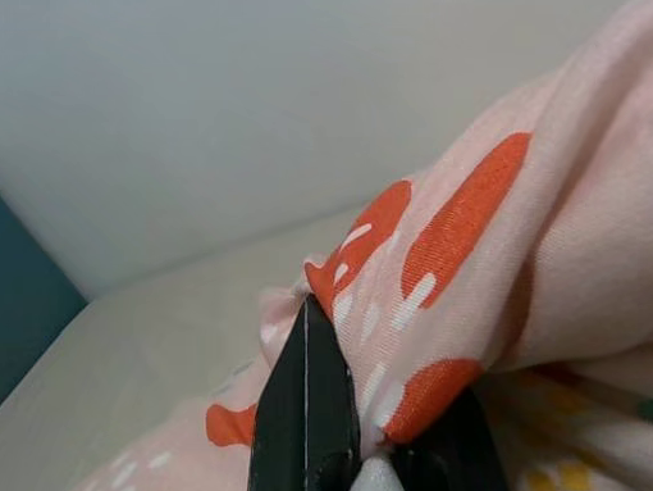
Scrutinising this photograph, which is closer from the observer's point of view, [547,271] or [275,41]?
[547,271]

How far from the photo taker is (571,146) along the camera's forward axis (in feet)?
0.20

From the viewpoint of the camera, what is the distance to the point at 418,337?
0.07 m

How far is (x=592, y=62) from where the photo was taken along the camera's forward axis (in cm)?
6.4

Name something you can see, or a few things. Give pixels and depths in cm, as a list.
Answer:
- orange-spotted cloth [465, 242]: 6.6 cm

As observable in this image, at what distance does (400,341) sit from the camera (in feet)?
0.23

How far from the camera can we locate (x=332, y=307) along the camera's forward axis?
9.0 cm

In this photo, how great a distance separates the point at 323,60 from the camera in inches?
33.76

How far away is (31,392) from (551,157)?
1.15m

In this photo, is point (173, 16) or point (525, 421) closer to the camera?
point (525, 421)

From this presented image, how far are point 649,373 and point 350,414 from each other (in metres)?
0.04

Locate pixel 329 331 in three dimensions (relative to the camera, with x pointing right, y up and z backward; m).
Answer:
(0.000, -0.014, -0.088)

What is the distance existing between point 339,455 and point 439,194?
3.9cm

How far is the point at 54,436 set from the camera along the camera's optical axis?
83.7 centimetres

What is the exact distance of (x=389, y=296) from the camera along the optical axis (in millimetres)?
74

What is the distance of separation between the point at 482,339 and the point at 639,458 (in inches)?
1.34

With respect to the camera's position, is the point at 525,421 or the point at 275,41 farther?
the point at 275,41

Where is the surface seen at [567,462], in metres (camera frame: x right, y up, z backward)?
(0.037, -0.033, -0.082)
